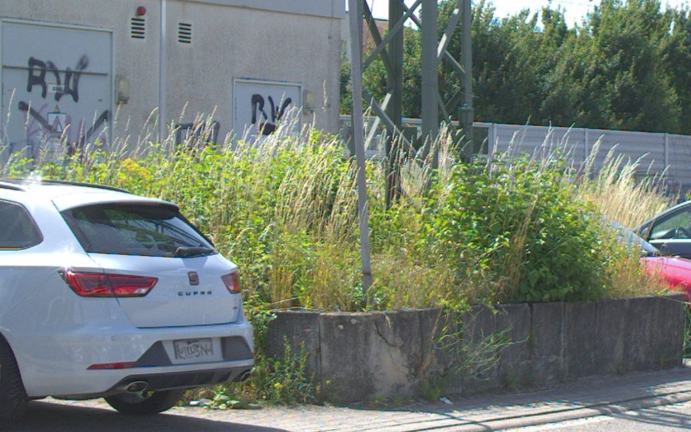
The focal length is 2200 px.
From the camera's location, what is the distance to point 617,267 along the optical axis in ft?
54.8

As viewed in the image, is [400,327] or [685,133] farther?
[685,133]

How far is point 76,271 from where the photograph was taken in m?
12.6

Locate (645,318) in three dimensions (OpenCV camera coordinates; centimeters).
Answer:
(234, 79, 1715)

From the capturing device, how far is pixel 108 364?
1211 cm

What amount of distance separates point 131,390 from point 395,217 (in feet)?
20.0

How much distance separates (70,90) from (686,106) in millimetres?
55599

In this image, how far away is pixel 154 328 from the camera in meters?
12.3

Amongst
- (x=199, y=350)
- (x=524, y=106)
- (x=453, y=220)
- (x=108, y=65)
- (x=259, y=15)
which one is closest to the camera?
(x=199, y=350)

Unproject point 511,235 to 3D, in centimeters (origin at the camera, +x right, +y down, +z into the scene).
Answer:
(120, 14, 1599)

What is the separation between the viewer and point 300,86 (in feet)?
78.8

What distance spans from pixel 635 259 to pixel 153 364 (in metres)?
5.90

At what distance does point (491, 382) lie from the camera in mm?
15006

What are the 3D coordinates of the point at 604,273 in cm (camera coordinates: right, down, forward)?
(191, 42, 1616)

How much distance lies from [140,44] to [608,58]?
171 ft

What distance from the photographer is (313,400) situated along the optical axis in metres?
14.5

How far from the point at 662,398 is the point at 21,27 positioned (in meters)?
7.61

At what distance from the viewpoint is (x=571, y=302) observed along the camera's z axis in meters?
16.1

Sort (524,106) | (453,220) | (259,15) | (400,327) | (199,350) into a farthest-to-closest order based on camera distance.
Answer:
(524,106) > (259,15) > (453,220) > (400,327) > (199,350)

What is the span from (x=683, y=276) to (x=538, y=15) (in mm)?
49521

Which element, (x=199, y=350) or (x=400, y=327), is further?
(x=400, y=327)

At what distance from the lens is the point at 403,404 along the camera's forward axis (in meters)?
14.4

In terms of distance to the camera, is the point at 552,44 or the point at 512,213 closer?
the point at 512,213
